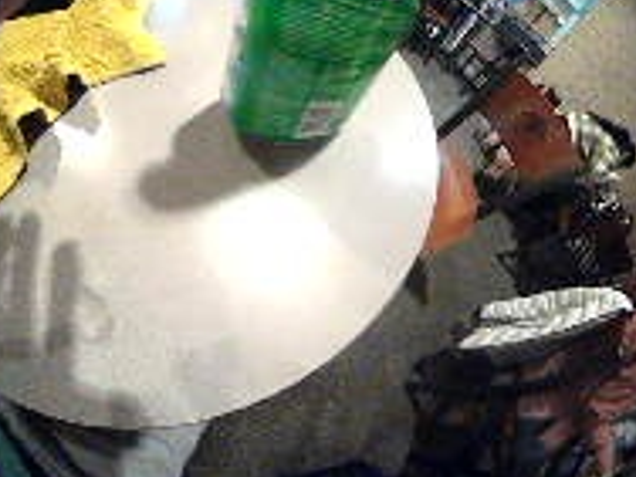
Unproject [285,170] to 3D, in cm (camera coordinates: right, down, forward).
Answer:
(-2.5, -5.3, 19.7)

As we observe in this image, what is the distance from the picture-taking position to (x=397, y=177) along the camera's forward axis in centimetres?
25.6

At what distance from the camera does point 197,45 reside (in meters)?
0.198

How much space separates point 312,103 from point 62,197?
0.600 feet

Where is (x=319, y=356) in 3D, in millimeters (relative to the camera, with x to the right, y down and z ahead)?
(3, 79, 167)

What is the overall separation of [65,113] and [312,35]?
0.196 m

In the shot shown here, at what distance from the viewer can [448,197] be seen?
3.201 feet

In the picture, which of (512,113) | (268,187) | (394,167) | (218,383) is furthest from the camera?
(512,113)

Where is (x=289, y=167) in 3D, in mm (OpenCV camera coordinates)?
(-23, -57, 200)

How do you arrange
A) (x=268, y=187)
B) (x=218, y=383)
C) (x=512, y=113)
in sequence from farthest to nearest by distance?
(x=512, y=113), (x=268, y=187), (x=218, y=383)

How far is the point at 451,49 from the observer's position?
8.555 feet

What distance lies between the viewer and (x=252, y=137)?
7.55 inches

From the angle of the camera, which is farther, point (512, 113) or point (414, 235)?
point (512, 113)

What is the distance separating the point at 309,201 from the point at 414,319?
3.853ft

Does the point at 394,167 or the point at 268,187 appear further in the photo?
the point at 394,167

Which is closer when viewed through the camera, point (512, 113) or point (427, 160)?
point (427, 160)

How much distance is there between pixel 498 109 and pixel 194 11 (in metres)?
1.149

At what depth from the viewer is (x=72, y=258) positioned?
0.365 ft

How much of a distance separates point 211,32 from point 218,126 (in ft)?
0.495

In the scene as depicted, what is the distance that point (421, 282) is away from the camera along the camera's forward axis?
1.271 meters

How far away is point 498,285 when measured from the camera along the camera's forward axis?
162.0 centimetres

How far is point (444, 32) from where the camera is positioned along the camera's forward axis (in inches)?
95.17

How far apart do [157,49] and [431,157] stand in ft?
1.099
